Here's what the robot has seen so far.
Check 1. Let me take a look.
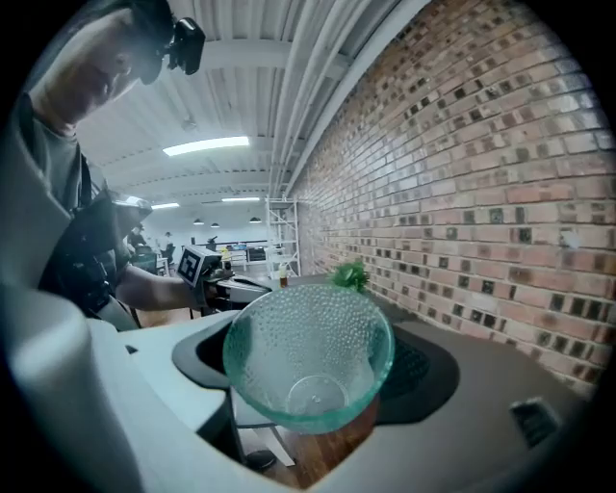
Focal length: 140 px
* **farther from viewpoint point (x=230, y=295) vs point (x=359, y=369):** Point (x=230, y=295)
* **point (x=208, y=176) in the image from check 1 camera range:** 326.7 cm
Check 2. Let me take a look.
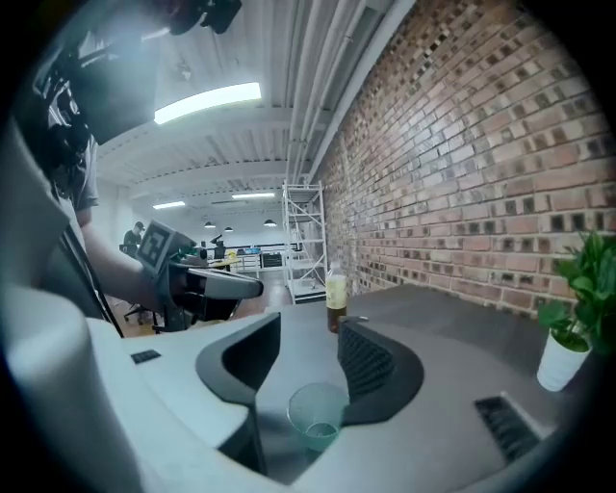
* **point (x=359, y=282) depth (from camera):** 133.2 cm
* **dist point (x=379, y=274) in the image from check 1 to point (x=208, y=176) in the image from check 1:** 444.8 cm
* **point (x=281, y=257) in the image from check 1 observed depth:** 342.4 cm
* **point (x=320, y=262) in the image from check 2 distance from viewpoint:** 229.4 cm
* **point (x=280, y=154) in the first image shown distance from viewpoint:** 230.4 cm
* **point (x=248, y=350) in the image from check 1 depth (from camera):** 8.1 cm
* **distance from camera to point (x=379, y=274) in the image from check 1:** 85.0 cm
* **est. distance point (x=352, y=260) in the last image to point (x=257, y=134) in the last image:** 258.3 cm
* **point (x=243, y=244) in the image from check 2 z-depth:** 454.1 cm
